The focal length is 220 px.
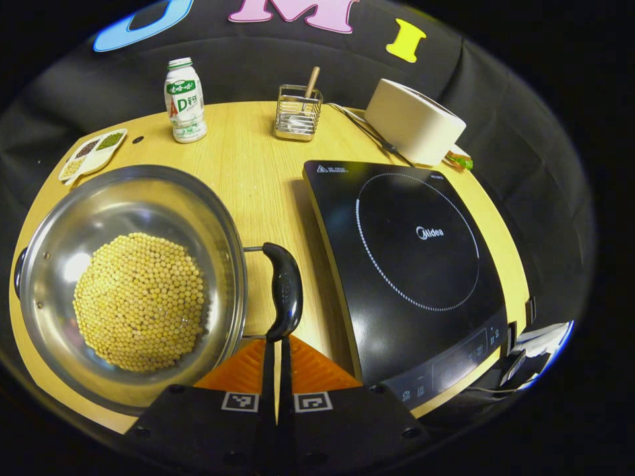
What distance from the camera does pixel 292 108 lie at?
0.294m

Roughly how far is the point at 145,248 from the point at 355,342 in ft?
0.782

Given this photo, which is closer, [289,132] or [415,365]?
[415,365]

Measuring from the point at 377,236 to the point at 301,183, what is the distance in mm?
149

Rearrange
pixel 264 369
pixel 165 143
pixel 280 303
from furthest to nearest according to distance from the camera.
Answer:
1. pixel 165 143
2. pixel 280 303
3. pixel 264 369

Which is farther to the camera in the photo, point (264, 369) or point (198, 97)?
point (198, 97)

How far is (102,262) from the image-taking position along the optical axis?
149 millimetres

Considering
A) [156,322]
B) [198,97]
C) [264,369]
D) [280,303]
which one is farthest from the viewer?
[198,97]

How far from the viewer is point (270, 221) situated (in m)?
0.251

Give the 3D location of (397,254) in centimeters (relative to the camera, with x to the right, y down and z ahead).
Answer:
(8.0, 1.8, 20.0)

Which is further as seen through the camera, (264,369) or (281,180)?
(281,180)

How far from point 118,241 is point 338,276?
251mm

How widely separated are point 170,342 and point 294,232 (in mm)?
193

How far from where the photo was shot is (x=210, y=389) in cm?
5.6

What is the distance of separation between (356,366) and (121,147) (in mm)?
566

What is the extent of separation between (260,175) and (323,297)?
0.209 metres

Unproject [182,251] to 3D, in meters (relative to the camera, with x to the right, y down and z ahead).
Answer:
(-0.139, 0.016, 0.188)

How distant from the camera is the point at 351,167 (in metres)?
0.250

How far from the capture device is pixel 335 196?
0.720 ft

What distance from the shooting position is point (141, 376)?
10.3cm

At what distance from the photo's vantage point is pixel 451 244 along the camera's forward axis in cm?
22.6

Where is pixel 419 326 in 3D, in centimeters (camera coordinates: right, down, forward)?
(10.1, 9.2, 16.8)

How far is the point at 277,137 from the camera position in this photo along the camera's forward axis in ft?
1.141
